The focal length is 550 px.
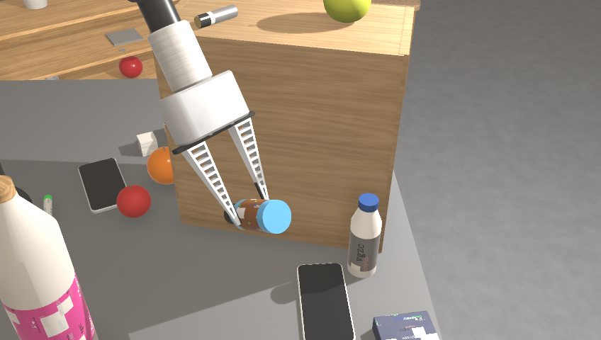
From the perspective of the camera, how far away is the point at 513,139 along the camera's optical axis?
2.399m

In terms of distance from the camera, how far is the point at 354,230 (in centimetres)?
85.0

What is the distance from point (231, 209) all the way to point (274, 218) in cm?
6.6

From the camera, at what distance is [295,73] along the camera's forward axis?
0.769 metres

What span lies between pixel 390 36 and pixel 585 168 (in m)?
1.798

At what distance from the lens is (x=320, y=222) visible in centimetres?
92.8

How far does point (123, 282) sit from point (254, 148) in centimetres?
33.9

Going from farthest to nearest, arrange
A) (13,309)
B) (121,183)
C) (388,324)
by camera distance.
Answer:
(121,183), (388,324), (13,309)

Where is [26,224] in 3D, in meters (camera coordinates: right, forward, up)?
(-0.302, 0.611, -0.060)

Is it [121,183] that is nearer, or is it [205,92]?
[205,92]

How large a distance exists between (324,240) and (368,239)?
0.123 m

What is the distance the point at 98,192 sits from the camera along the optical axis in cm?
105.5

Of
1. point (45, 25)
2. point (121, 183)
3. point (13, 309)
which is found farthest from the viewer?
point (45, 25)

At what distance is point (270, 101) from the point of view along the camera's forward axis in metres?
0.806

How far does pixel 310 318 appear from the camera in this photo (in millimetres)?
826

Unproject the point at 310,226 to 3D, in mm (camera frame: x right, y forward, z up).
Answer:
(16, 938, -96)

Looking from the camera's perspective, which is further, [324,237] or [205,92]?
[324,237]

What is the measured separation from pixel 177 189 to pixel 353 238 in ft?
1.041

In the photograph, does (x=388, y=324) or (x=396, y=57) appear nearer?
(x=396, y=57)

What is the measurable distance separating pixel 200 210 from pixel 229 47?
1.060 feet

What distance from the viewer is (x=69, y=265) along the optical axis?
67.7 centimetres

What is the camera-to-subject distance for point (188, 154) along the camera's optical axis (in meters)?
0.687

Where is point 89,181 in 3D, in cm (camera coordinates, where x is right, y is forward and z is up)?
(-41.2, 108.1, -2.3)
